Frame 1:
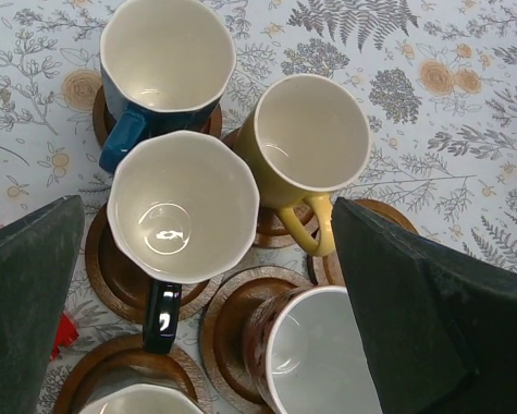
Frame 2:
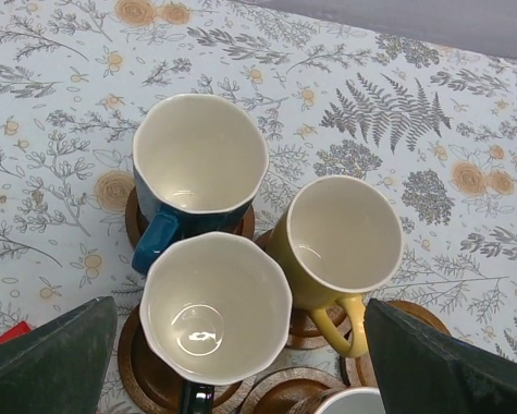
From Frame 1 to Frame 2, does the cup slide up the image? no
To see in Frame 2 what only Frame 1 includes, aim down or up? down
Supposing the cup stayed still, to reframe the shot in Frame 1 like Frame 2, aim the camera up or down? up
